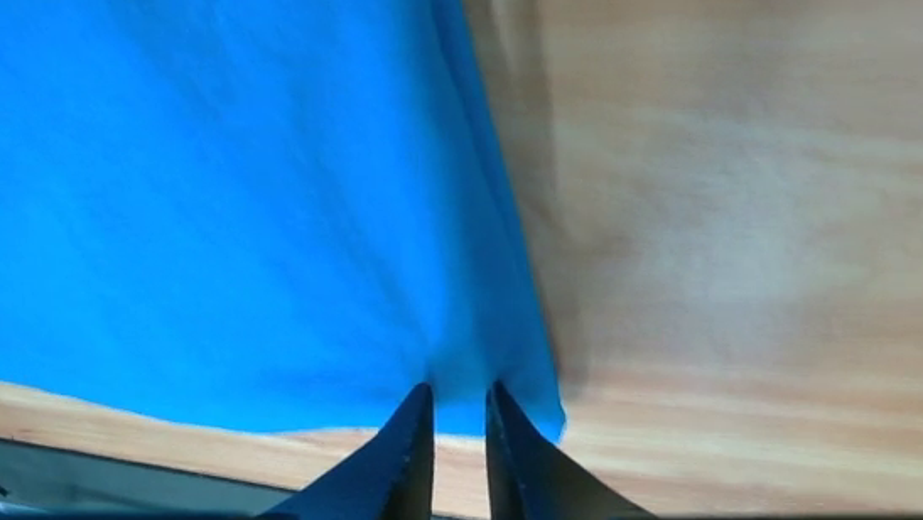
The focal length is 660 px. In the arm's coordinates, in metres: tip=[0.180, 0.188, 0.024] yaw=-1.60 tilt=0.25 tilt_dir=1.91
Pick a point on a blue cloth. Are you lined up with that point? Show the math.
Blue cloth: at (223, 203)
Going straight down, the gripper lands at: (462, 393)
Offset right in the picture ≈ -0.043 m
Offset up in the picture ≈ 0.050 m
Picture right, in the arm's axes = (cos(yaw), sin(yaw)) = (cos(-1.60), sin(-1.60)) = (-0.029, -1.000)
Picture up, in the arm's axes = (-sin(yaw), cos(yaw)) = (1.000, -0.029)
Move = offset right × picture right + offset up × picture up = -0.043 × (-0.029, -1.000) + 0.050 × (1.000, -0.029) = (0.051, 0.042) m
Target = tip + move = (0.180, 0.188) + (0.051, 0.042) = (0.231, 0.230) m
Length of the move = √(0.051² + 0.042²) = 0.066 m
Lined up (within 0.02 m)? 0.066 ≥ 0.02, so no
